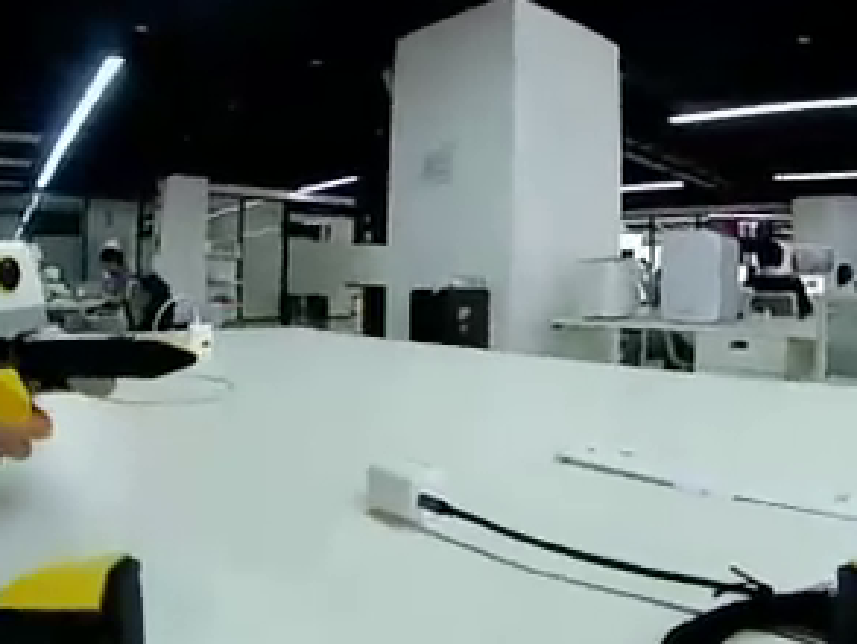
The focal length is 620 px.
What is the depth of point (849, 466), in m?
0.477
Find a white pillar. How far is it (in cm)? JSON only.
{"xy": [507, 89], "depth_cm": 323.8}
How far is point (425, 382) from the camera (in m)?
1.008
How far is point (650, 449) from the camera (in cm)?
57.6
